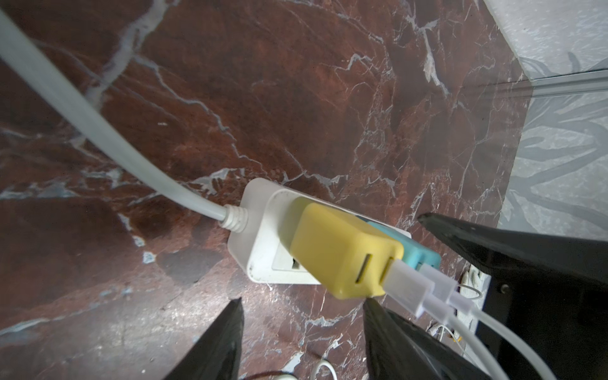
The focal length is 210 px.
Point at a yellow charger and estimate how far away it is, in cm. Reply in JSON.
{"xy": [347, 252], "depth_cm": 7.8}
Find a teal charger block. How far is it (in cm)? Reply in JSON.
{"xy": [419, 255], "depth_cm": 11.0}
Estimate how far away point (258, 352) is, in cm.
15.9
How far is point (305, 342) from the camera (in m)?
0.187
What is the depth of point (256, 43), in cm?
11.8
